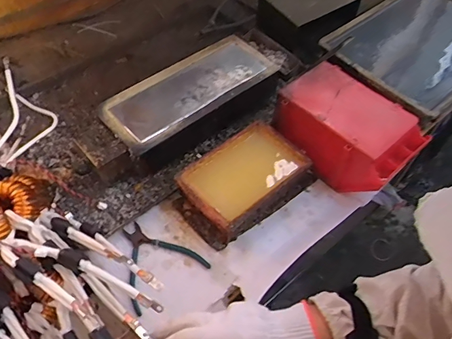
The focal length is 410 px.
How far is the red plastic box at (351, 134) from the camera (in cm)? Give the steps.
Opposite edges: (299, 77), (395, 175)
Physical size parallel to the image plane ~ 24.3 cm
Size in the image = sqrt((395 - 299)**2 + (175 - 77)**2) = 137 px
Depth = focal length * physical size / size in the image = 410 * 24.3 / 137 = 72.7 cm
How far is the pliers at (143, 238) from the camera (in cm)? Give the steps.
Opposite edges: (136, 314), (209, 263)
Physical size parallel to the image plane ~ 14.1 cm
Size in the image = sqrt((209 - 136)**2 + (314 - 263)**2) = 89 px
Depth = focal length * physical size / size in the image = 410 * 14.1 / 89 = 65.0 cm
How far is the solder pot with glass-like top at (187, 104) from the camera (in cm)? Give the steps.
Opposite edges: (121, 141), (262, 55)
Physical size parallel to the image plane ~ 31.9 cm
Size in the image = sqrt((262 - 121)**2 + (141 - 55)**2) = 165 px
Depth = focal length * physical size / size in the image = 410 * 31.9 / 165 = 79.3 cm
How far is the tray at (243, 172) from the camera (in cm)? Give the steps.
Opposite edges: (185, 221), (293, 145)
Physical size parallel to the image plane ~ 22.6 cm
Size in the image = sqrt((293 - 185)**2 + (221 - 145)**2) = 132 px
Depth = focal length * physical size / size in the image = 410 * 22.6 / 132 = 70.2 cm
